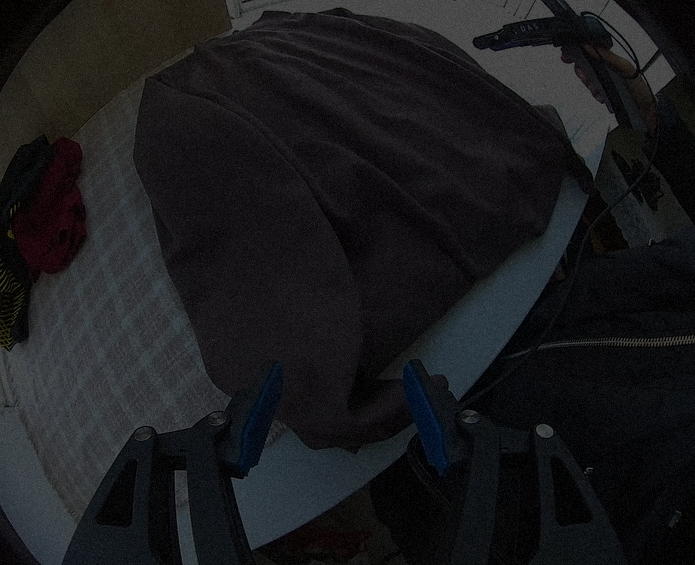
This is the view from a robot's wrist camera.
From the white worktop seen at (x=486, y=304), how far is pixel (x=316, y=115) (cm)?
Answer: 21.9
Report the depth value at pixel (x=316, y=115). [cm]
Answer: 19.8
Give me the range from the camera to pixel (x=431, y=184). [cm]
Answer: 19.5
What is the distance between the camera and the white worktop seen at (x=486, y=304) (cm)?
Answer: 19.8
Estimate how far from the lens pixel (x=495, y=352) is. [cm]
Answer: 19.1
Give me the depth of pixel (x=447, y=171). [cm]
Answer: 20.0
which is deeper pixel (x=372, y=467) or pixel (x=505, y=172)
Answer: pixel (x=505, y=172)
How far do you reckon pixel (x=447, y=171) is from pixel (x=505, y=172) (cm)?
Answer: 6.4
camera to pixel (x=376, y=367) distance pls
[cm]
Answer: 17.1
